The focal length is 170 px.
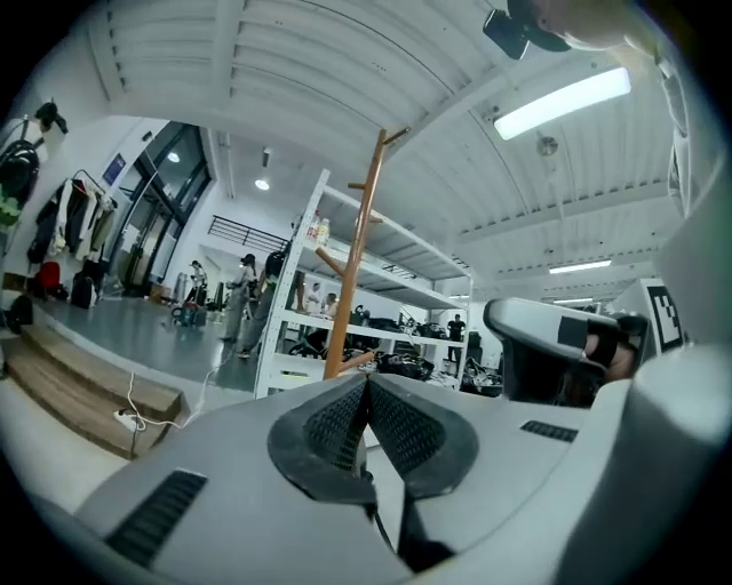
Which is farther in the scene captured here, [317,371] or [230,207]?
[230,207]

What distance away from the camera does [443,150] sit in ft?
4.557

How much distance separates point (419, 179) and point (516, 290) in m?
4.614

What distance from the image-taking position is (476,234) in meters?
2.464

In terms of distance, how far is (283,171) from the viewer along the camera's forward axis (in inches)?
147.09

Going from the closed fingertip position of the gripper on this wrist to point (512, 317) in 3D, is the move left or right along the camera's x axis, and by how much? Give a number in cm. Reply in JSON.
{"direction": "right", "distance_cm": 10.4}

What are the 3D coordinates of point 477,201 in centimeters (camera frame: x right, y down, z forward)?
(149.9, -121.2, 193.2)

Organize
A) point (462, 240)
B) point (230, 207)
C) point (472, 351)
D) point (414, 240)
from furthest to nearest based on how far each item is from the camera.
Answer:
point (230, 207)
point (462, 240)
point (472, 351)
point (414, 240)

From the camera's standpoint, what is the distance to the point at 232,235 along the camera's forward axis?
15.794 ft

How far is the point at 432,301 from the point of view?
1723mm

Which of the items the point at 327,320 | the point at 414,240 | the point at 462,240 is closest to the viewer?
the point at 327,320

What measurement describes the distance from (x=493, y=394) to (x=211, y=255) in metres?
7.777

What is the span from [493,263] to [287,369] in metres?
4.263

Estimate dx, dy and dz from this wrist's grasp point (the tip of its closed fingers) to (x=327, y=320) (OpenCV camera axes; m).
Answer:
(-0.220, 0.108, 0.836)

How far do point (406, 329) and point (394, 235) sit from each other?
79.9 centimetres

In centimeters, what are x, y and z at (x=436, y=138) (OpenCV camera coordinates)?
(68.6, -148.9, 128.5)

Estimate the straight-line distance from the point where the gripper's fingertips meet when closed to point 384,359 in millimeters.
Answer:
1531

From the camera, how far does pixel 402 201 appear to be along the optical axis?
2.311 metres

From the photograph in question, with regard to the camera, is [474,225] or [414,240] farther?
[474,225]

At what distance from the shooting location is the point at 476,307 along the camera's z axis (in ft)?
16.101

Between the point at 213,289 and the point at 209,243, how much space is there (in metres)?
1.548

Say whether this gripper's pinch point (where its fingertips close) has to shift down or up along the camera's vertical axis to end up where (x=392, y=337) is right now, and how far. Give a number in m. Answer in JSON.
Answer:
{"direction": "down", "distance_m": 0.274}

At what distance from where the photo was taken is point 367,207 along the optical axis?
1.366ft

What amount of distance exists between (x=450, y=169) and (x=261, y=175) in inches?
192.63

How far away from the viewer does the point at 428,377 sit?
1.462 m

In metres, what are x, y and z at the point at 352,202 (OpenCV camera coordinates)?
(-0.087, -0.605, 1.096)

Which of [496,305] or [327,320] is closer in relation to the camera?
[496,305]
